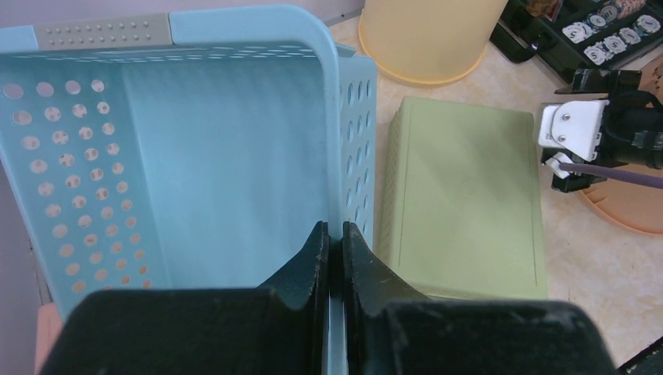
depth at the point at (x=435, y=86): 60 cm
depth at the point at (x=78, y=232): 20 cm
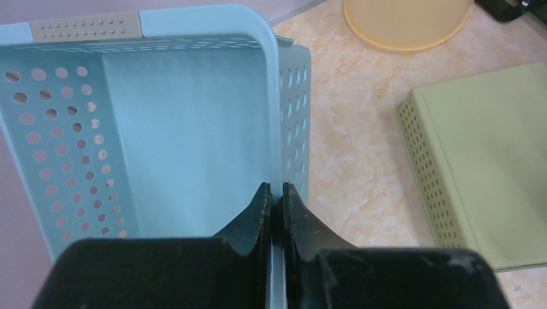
depth at the point at (x=354, y=113): 52 cm
depth at the point at (x=201, y=284): 3 cm
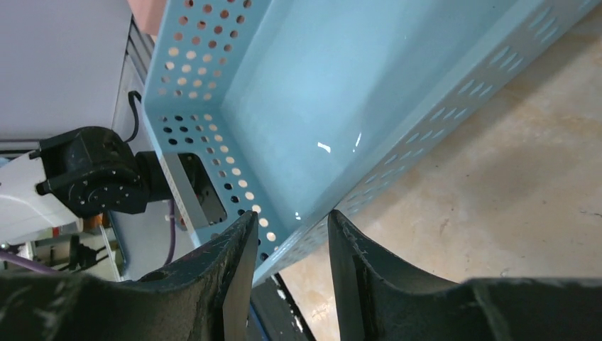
depth at the point at (x=110, y=148): 31 cm
depth at the point at (x=271, y=215): 28 cm
